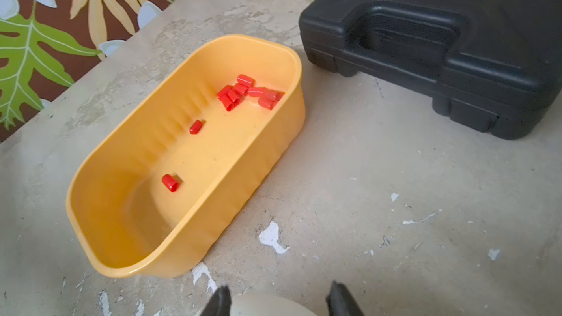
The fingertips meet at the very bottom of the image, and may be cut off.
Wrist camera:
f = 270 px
Prompt: What distance is the yellow tray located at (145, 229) from the robot's fingertips (metres)?
Response: 0.242

